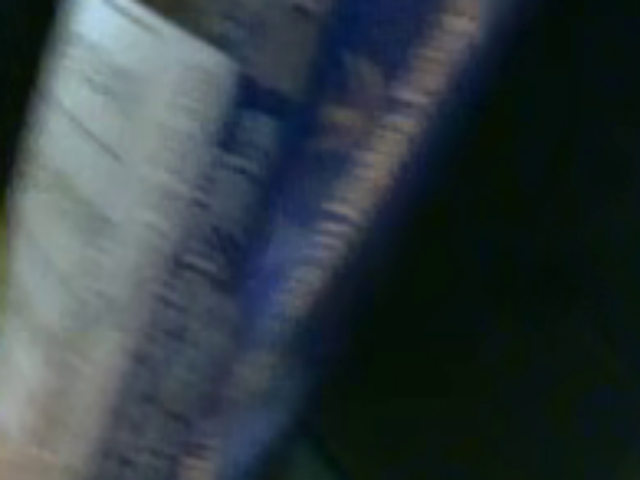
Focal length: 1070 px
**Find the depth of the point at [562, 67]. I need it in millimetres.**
Approximately 88 millimetres.

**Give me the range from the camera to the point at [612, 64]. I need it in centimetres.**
That's 8.5 centimetres.

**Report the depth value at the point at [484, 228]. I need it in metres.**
0.097 metres from the camera.

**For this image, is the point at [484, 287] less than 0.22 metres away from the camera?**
yes

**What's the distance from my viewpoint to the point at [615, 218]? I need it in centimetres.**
Its depth is about 8.7 centimetres.

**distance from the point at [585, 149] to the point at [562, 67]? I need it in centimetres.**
Roughly 0.6 centimetres in a straight line.

